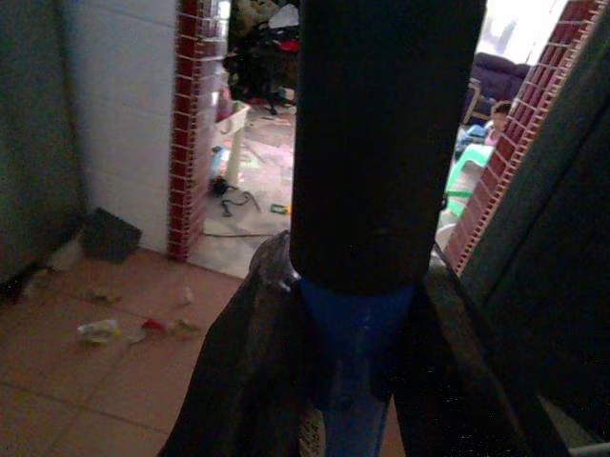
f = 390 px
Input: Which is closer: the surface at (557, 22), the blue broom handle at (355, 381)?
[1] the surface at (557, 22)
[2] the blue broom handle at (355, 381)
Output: [2] the blue broom handle at (355, 381)
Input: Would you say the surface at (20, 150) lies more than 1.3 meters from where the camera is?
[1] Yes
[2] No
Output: [2] No
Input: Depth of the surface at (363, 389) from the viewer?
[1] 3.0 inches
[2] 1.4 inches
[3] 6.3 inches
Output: [1] 3.0 inches
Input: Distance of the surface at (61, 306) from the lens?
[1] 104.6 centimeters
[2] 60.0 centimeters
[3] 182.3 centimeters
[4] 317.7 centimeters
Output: [1] 104.6 centimeters
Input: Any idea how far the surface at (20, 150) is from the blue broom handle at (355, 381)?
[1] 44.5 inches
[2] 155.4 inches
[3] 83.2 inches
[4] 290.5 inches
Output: [1] 44.5 inches
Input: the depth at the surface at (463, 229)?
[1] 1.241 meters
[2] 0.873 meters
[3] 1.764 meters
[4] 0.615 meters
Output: [1] 1.241 meters
